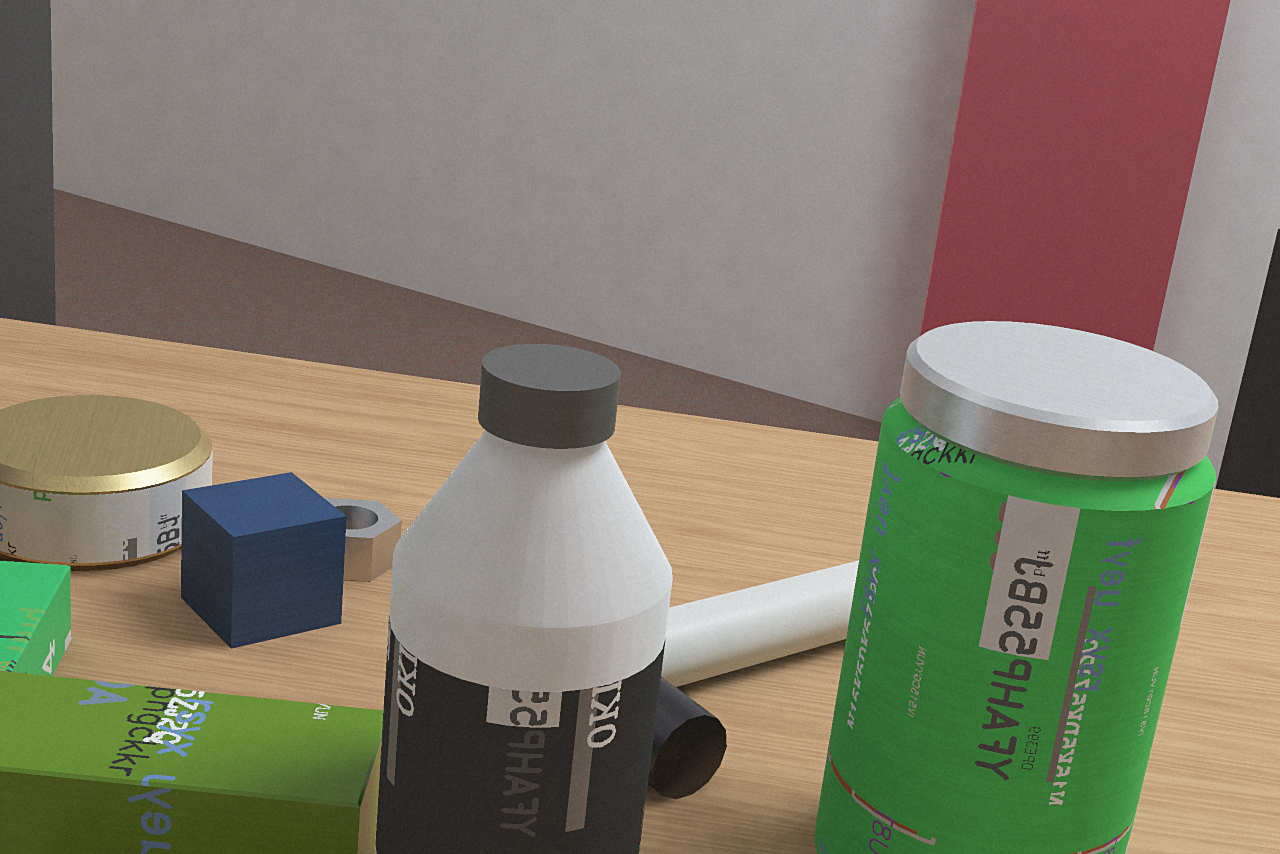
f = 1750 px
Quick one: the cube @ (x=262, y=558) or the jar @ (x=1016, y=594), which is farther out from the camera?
The cube.
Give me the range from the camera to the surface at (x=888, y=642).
43.2 cm.
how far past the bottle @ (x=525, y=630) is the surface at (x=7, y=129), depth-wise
100.3 cm.
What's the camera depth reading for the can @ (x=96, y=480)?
58.4 cm.
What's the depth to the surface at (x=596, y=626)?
36.9 cm.
